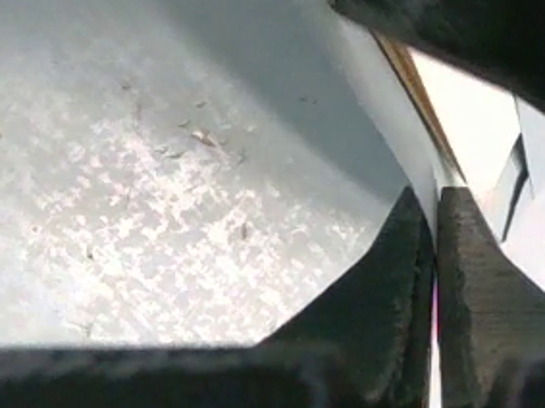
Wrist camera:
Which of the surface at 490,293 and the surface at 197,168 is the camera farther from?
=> surface at 197,168
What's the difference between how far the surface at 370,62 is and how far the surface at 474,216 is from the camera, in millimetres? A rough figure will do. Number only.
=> 58
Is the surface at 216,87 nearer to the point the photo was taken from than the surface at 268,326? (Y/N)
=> Y
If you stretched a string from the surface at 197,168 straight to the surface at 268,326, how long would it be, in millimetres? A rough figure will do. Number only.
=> 57
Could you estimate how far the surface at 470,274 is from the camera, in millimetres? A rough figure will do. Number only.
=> 100
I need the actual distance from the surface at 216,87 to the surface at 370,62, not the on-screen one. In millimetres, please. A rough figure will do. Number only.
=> 40
